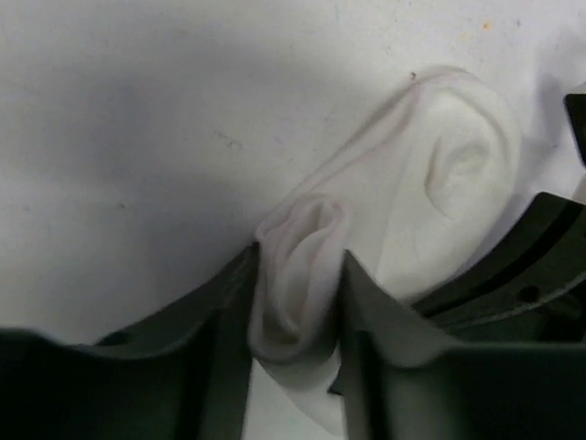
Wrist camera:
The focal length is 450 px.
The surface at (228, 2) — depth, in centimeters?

approx. 11.9 centimeters

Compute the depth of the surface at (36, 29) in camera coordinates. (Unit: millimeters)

approx. 100 millimeters

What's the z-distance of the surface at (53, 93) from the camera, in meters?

approx. 0.106 meters

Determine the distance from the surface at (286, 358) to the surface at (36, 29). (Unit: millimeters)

approx. 101 millimeters

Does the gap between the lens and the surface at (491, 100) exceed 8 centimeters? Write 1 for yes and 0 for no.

1

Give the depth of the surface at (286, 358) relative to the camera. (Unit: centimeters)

approx. 12.6 centimeters

